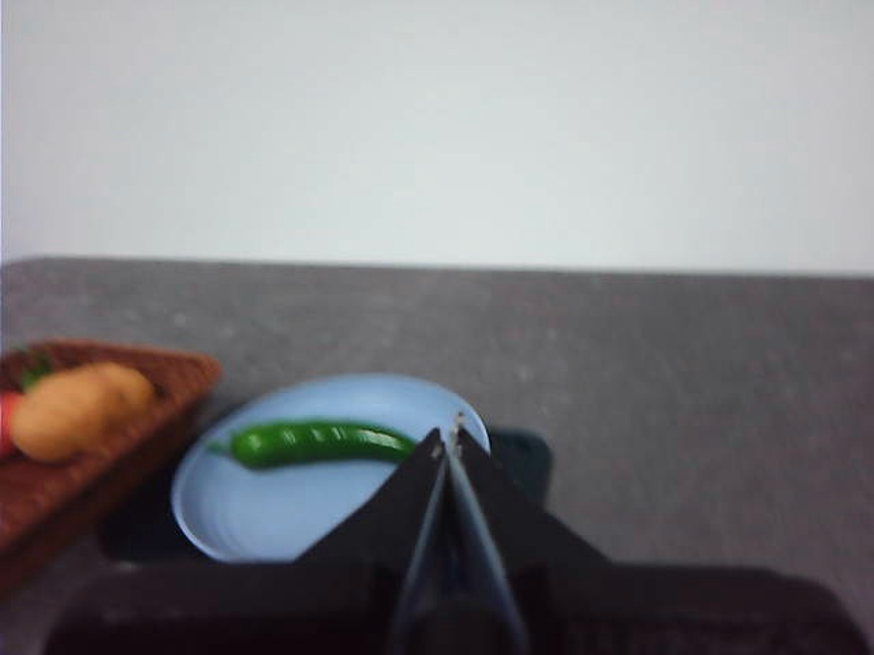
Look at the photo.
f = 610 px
the pepper at [321, 442] to the potato at [75, 407] straight line (centimetres) = 16.7
the pepper z distance from camera (centimetres) = 41.9
distance camera to the basket (centimetres) = 35.8
the pepper_width (centimetres) = 2.9
the basket at [96, 466]–the plate at [275, 512] distance (centimetres) = 10.6
